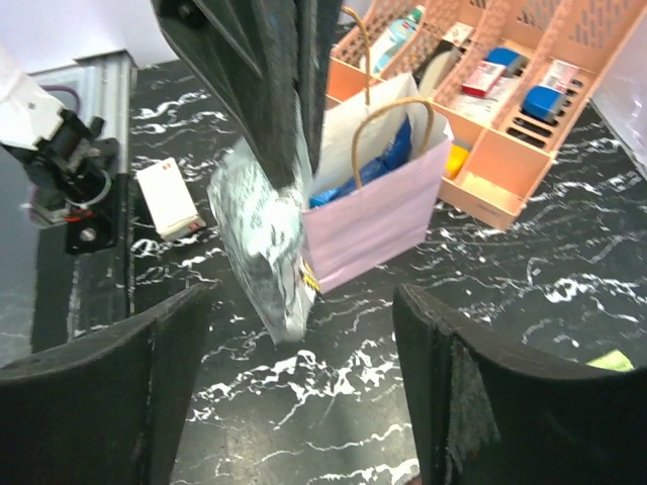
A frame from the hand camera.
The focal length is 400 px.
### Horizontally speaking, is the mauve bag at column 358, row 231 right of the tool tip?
Yep.

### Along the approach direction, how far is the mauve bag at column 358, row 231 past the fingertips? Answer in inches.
The approach-axis offset between the TCP and the mauve bag at column 358, row 231 is 7 in.

